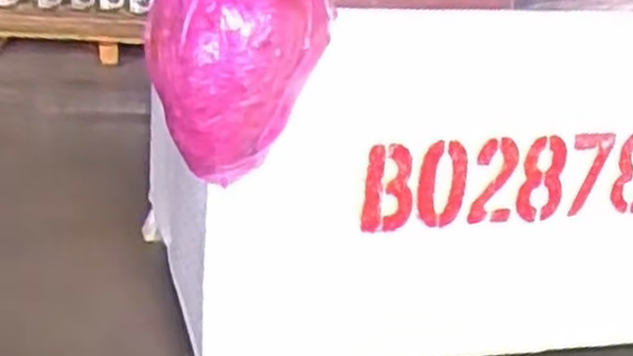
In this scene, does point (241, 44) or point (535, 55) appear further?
point (535, 55)

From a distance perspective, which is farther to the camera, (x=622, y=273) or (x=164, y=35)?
(x=622, y=273)

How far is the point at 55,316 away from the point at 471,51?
1.03m

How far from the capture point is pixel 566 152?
149.9cm

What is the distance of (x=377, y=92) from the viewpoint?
1.38 m

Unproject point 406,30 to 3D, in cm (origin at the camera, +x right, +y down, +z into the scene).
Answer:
(13.8, -22.5, 136.7)

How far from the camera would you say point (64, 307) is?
185.8 centimetres

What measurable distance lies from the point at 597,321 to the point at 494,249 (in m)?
0.26

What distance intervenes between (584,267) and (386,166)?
0.45 m

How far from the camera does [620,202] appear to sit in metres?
1.57

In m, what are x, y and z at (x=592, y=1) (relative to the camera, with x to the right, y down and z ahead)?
(0.436, -0.280, 1.435)

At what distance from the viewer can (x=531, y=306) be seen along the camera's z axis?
1598 mm

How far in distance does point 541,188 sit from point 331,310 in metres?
0.41

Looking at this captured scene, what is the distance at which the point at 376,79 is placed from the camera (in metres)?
1.37

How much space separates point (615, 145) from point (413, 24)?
1.398 feet

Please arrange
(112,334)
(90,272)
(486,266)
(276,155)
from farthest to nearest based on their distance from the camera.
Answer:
(90,272) > (112,334) > (486,266) > (276,155)

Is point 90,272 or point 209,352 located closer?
point 209,352

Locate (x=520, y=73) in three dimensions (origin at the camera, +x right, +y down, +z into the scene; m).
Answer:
(0.324, -0.166, 1.433)

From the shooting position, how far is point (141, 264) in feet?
7.04

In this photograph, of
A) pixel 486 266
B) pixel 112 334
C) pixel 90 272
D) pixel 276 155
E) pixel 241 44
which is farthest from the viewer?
pixel 90 272

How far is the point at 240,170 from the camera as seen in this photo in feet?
4.05

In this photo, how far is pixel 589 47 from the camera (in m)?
1.45

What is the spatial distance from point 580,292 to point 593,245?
0.09 m
